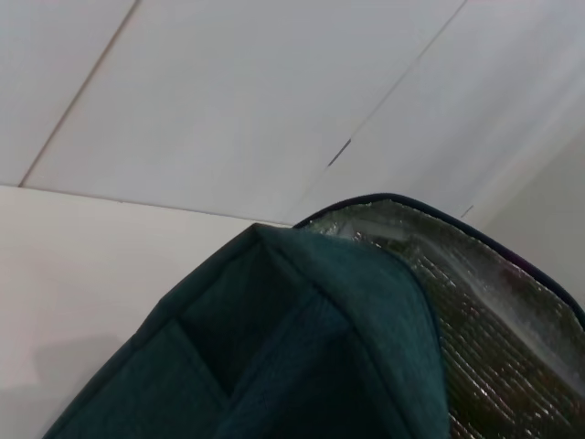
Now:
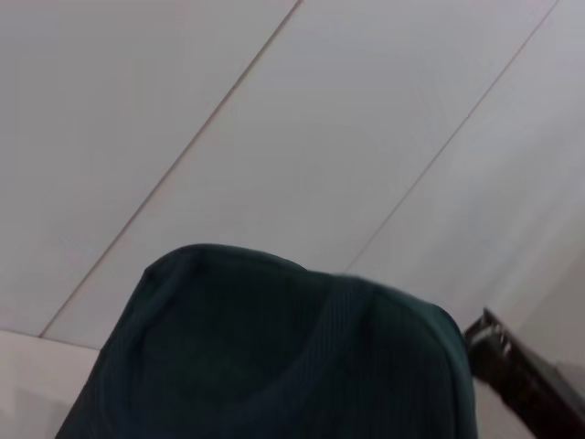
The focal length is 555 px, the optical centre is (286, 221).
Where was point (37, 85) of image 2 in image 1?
out of view
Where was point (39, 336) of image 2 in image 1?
[20, 184]
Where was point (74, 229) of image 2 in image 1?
[36, 55]
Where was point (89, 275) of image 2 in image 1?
[66, 115]
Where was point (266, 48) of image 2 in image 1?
out of view
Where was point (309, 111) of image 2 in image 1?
out of view
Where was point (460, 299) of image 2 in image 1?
[502, 129]
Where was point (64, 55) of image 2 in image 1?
out of view
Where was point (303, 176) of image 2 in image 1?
out of view
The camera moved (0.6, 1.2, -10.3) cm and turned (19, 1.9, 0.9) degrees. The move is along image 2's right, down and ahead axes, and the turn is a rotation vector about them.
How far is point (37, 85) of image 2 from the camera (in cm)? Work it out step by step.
In image 1: out of view, so can't triangulate
Depth by eye ≈ 38.3 cm
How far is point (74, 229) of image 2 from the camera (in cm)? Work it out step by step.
In image 1: (36, 55)
Lens distortion: small
Without the rotation = (36, 55) rotated by (-19, -1.9, -0.9) degrees = (23, 247)
Parallax in x = 23 - 74 = -51 px
Pixels from centre = 23 - 286 = -263 px
Depth = (focal length * move right - pixels from centre * move ahead) / parallax = (555 * 0.6 - (-263) * (-10.3)) / (-51) = (333 - 2708.9) / (-51) = -2375.9 / (-51) = 46.6 cm
